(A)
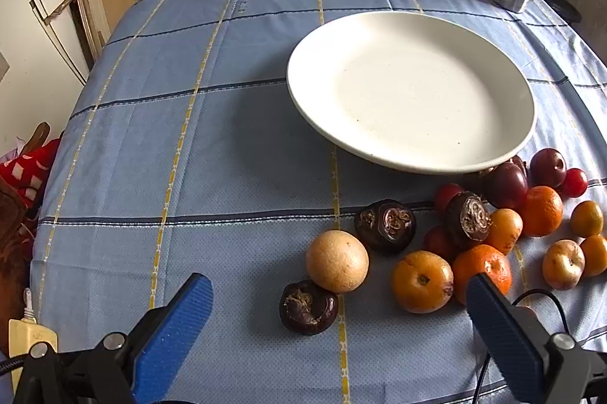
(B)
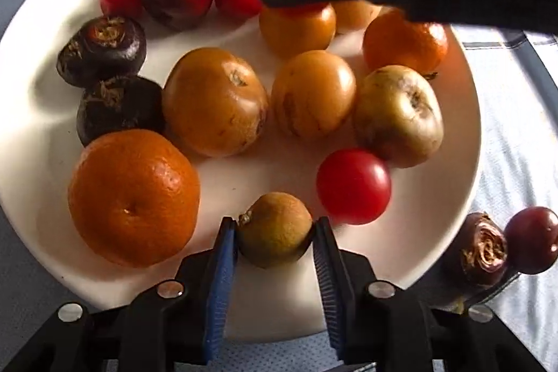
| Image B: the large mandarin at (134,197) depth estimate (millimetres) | 91 |
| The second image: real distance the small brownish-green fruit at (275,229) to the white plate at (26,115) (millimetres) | 126 |
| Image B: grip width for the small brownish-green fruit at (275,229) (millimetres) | 29 |
